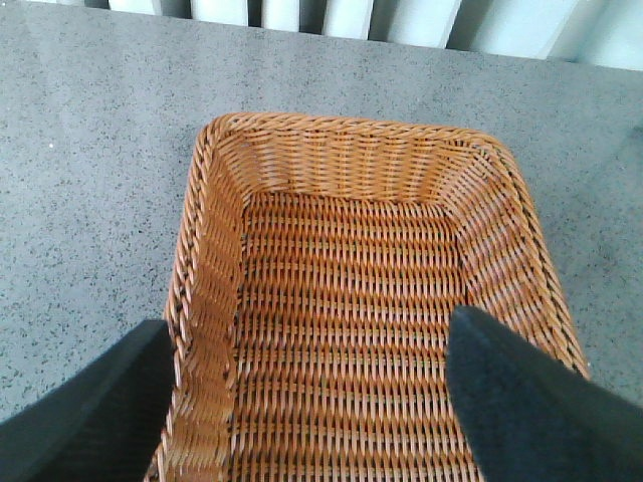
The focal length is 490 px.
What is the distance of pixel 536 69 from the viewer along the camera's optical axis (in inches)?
22.91

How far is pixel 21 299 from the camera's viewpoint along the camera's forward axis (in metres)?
0.34

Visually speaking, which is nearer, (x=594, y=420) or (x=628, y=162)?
(x=594, y=420)

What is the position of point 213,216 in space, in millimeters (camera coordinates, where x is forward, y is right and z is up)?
(342, -76, 2)

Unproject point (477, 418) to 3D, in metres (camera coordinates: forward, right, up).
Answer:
(0.096, 0.030, -0.038)

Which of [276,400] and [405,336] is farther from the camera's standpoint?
[405,336]

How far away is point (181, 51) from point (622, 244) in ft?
1.52

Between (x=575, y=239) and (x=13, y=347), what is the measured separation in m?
0.44

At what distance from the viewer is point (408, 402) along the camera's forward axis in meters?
0.32

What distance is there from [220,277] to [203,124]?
0.612ft

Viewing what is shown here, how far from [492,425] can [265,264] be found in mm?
287

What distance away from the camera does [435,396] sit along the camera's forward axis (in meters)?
0.33

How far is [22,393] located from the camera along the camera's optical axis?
0.31 m

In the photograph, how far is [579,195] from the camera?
46.9 centimetres

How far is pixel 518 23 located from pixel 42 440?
24.06 inches

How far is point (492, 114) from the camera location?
1.717ft

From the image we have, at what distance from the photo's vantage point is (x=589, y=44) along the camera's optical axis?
59.9cm

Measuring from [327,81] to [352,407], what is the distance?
1.102 feet

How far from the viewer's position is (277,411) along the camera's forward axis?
1.013 feet

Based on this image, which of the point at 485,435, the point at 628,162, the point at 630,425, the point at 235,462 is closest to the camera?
the point at 630,425

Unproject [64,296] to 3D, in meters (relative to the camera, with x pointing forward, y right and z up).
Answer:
(0.345, -0.179, -0.054)

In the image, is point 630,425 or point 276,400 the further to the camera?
point 276,400

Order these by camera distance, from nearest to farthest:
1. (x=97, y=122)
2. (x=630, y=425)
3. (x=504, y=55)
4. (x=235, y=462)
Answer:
1. (x=630, y=425)
2. (x=235, y=462)
3. (x=97, y=122)
4. (x=504, y=55)
